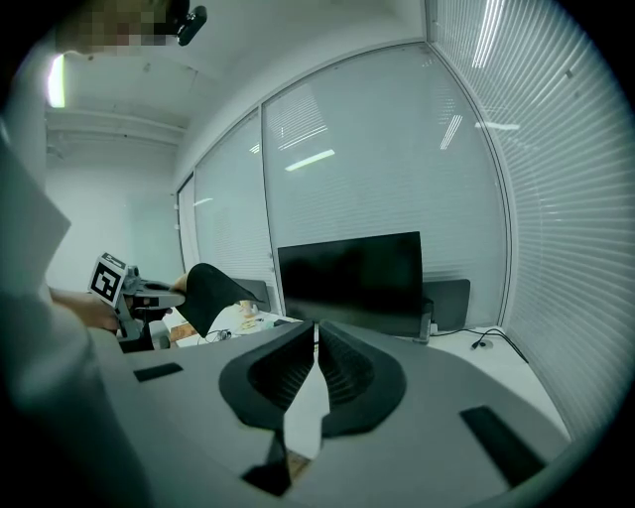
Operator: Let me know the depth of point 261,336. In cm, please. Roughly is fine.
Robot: 7 cm.
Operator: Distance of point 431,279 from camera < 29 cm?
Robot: No.
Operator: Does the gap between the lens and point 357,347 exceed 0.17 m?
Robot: No.
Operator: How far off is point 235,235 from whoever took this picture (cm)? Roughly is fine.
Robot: 115 cm.
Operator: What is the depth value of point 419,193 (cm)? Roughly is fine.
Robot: 55 cm.
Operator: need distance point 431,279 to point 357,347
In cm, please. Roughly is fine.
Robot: 69 cm.
